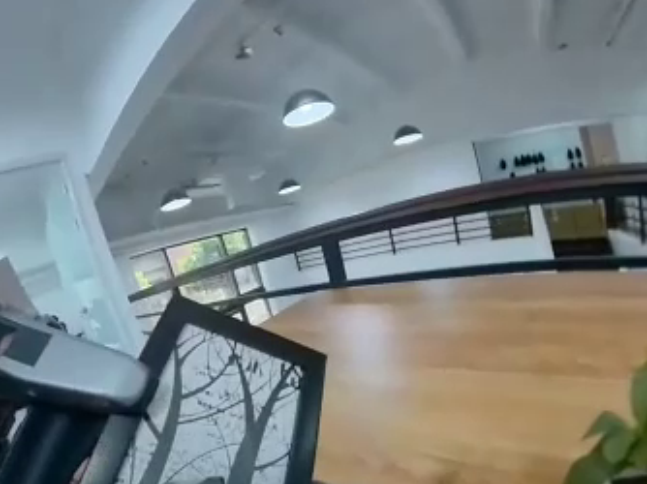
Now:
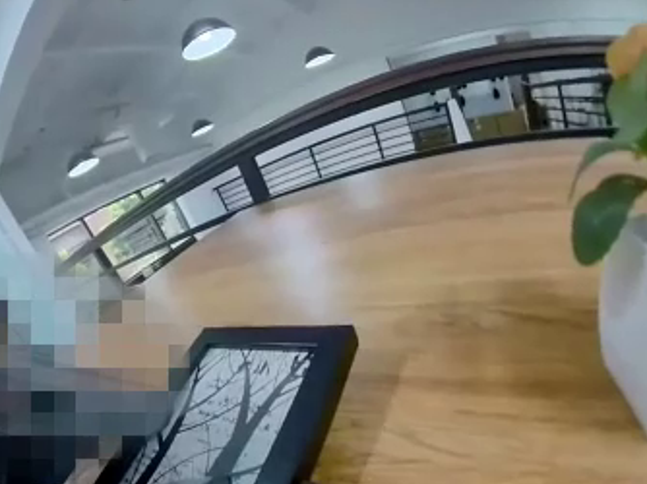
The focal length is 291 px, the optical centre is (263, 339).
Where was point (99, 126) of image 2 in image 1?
[196, 170]
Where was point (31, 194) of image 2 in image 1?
[124, 218]
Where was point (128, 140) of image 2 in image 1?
[220, 187]
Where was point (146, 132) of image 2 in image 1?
[237, 183]
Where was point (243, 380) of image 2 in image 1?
moved
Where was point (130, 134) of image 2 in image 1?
[223, 182]
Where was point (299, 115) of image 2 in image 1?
[386, 211]
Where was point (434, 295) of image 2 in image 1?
[474, 454]
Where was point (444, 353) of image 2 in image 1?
out of view
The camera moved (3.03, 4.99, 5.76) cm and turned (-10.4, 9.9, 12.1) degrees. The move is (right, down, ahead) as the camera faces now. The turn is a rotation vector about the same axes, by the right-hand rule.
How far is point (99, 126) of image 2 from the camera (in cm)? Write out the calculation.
Same point in image 1: (196, 170)
Lens distortion: too large to triangulate
Depth by eye ≈ 348.1 cm
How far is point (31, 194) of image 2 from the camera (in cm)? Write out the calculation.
Same point in image 1: (124, 218)
Lens distortion: too large to triangulate
Depth by eye ≈ 339.5 cm
